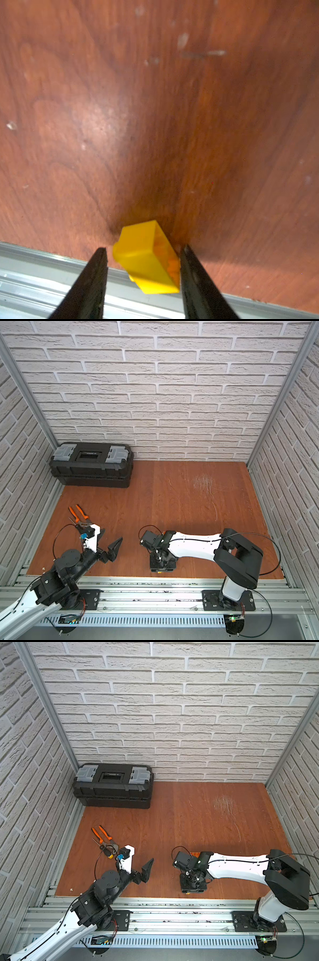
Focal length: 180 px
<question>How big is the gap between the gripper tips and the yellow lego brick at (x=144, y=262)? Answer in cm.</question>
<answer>1.8</answer>
